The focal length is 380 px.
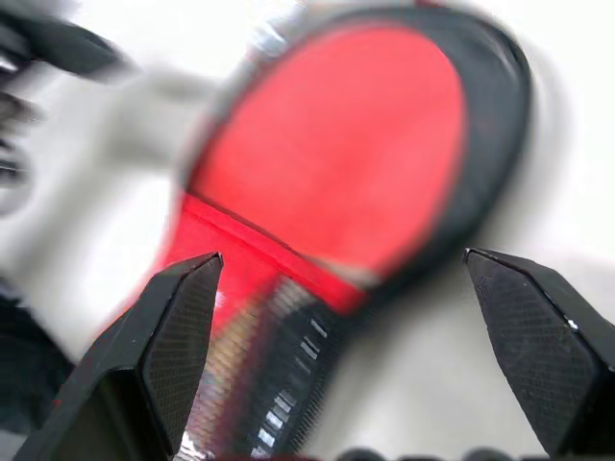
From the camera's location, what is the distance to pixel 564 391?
65 mm

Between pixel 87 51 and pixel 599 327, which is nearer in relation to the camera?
pixel 599 327

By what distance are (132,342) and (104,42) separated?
19.3 cm

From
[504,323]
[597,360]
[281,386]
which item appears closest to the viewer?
[597,360]

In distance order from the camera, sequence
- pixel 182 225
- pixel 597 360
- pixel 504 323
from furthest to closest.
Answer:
1. pixel 182 225
2. pixel 504 323
3. pixel 597 360

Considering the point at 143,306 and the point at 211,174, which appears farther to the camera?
the point at 211,174

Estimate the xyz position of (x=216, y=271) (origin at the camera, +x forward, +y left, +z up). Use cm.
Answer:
(10.2, 2.3, -1.1)

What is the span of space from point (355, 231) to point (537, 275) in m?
0.091

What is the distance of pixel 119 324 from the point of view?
6.6 centimetres

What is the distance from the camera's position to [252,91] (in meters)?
0.232

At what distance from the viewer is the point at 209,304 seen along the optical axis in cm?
9.5

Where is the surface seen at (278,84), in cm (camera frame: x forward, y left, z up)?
(22.5, 1.4, 8.7)

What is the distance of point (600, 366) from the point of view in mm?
57

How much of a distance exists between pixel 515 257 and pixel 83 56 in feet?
0.729

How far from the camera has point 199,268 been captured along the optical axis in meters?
0.087

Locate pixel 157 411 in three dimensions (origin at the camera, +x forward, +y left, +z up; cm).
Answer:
(6.2, 2.4, -3.0)

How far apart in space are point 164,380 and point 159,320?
0.035 feet

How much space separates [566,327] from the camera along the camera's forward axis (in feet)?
0.211

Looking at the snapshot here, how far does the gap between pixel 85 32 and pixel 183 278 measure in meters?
0.186

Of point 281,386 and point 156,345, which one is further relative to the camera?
point 281,386

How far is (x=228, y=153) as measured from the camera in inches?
8.58

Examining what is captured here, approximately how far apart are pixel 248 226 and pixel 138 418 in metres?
0.132

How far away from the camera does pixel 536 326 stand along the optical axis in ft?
0.237
